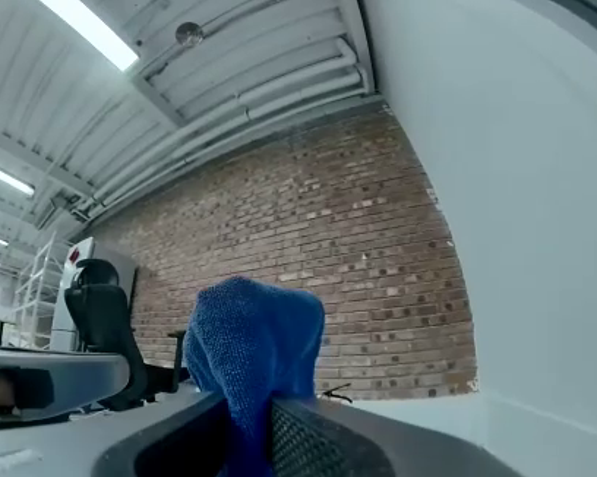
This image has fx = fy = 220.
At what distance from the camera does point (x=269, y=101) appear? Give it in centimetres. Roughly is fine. approx. 174 centimetres
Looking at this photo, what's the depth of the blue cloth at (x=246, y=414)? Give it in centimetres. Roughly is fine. approx. 8 centimetres
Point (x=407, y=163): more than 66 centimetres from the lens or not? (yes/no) yes
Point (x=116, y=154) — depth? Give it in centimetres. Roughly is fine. approx. 215 centimetres
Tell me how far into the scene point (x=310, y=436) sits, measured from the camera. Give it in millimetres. approx. 58 millimetres
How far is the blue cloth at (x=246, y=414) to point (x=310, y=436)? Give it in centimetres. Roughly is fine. approx. 4 centimetres
